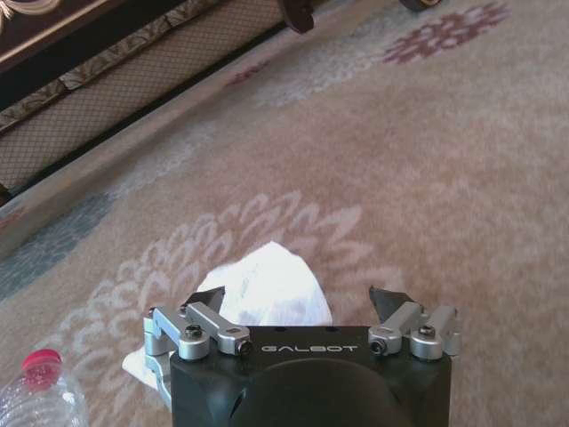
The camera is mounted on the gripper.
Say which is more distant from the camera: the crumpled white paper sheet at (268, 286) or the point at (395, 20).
The point at (395, 20).
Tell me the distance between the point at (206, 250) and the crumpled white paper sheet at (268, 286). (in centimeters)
Looks like 15.8 centimeters.
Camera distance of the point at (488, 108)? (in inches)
14.7 inches, roughly.
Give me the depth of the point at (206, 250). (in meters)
Close to 0.421 meters.
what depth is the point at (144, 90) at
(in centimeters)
167.3 centimeters or so.
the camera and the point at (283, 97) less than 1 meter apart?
Yes.
